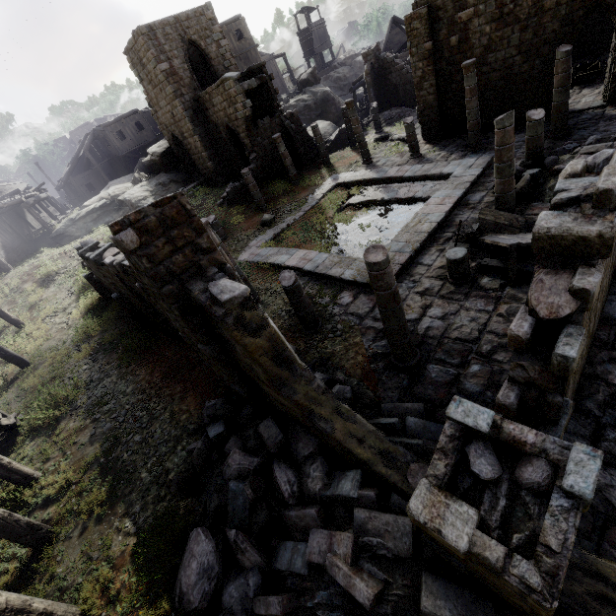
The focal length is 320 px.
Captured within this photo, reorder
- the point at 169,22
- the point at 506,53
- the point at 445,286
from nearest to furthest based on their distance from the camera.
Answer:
the point at 445,286 → the point at 506,53 → the point at 169,22

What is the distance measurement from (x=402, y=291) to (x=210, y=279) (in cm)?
674

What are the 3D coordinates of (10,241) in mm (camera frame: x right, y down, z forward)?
(-23762, -5287, 24967)

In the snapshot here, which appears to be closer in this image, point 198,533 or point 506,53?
point 198,533

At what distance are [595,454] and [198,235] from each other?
19.6ft

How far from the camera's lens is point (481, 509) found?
3.47 metres

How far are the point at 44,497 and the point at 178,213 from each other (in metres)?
8.69

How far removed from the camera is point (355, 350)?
915cm

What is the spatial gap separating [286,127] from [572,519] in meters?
25.5

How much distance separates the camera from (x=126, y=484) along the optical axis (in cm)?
793

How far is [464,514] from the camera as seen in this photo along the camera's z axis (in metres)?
3.36

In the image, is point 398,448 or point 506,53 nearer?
point 398,448

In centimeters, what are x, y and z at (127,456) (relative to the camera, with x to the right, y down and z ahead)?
(-493, 407, 863)

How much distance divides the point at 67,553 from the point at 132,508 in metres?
1.48

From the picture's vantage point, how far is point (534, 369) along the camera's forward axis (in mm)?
4018

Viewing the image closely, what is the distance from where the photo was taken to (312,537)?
17.0 feet

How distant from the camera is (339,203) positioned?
18.3m

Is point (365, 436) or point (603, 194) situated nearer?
point (603, 194)

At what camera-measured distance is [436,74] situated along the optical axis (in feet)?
58.1

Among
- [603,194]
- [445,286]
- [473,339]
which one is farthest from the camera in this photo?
[445,286]

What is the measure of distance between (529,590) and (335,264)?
1060 centimetres

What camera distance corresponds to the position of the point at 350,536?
4768 mm

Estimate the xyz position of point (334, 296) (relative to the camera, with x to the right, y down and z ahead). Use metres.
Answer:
(0.96, -0.43, 11.31)
